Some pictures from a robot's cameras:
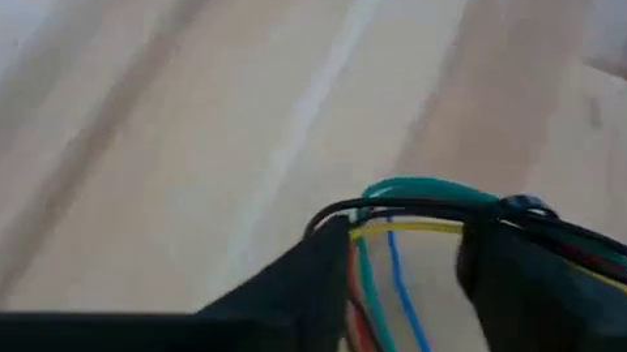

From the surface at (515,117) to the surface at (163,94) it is 14 cm.
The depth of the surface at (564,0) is 18 cm.
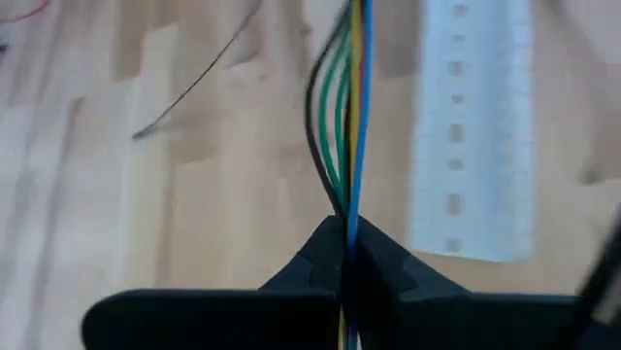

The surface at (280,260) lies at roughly 20 cm from the camera.
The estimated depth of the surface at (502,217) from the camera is 17 cm.
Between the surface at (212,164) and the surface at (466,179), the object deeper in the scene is the surface at (212,164).
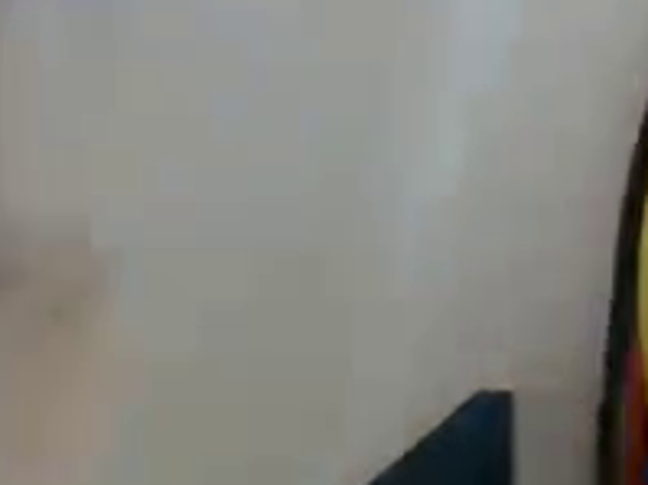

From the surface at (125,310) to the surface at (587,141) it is 6 cm.
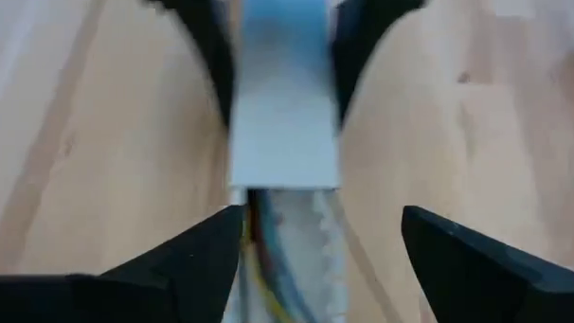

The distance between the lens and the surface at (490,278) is 6 cm.
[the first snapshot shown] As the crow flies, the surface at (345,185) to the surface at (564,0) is 13 cm.
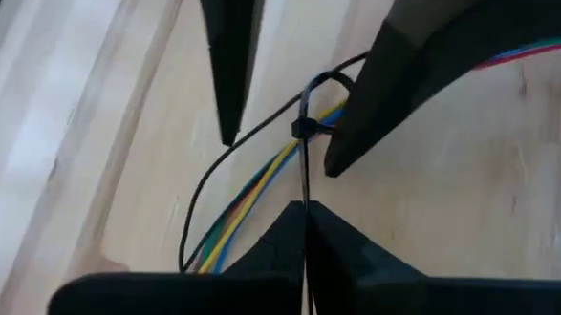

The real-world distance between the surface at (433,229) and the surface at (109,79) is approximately 21 cm.
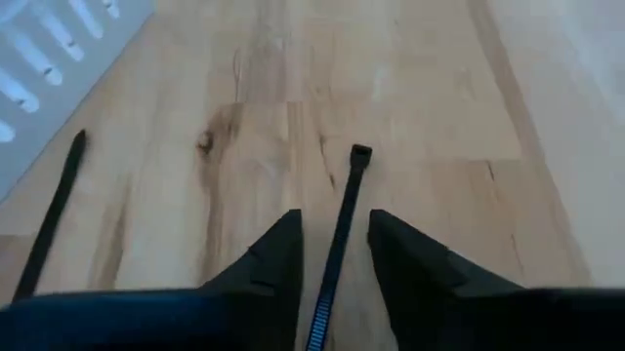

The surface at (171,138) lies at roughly 13 cm from the camera.
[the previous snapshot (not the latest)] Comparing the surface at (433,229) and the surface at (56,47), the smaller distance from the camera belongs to the surface at (433,229).
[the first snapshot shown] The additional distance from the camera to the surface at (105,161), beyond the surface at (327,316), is 9 cm.
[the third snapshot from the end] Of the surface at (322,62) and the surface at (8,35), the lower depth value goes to the surface at (322,62).
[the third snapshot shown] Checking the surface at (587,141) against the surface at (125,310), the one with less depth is the surface at (587,141).
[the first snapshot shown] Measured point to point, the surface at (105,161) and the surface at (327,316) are 13 cm apart.
